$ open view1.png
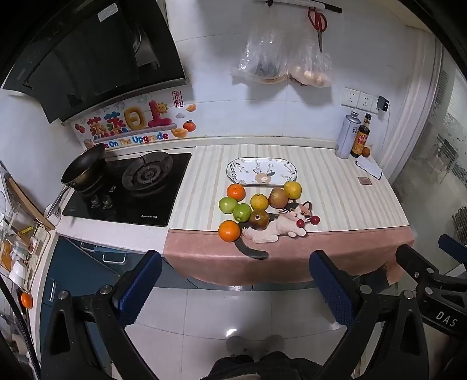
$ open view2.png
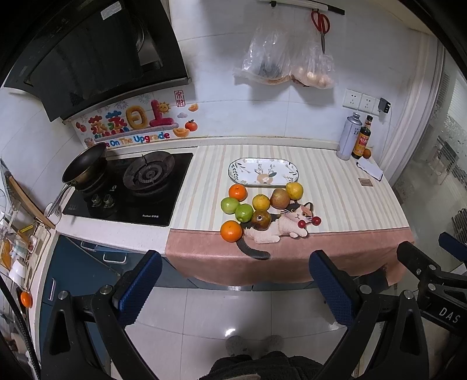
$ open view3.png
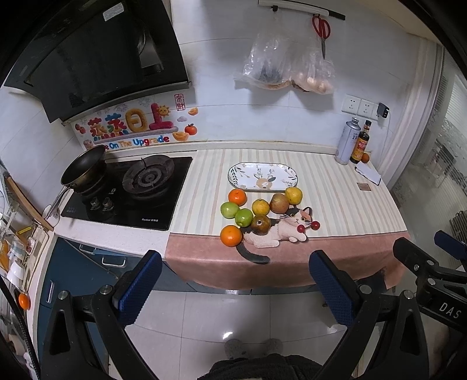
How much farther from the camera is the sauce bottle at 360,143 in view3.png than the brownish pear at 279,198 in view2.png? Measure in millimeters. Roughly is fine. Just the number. 128
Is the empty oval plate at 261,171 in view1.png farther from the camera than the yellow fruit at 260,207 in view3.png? Yes.
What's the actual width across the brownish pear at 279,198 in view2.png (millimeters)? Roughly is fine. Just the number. 66
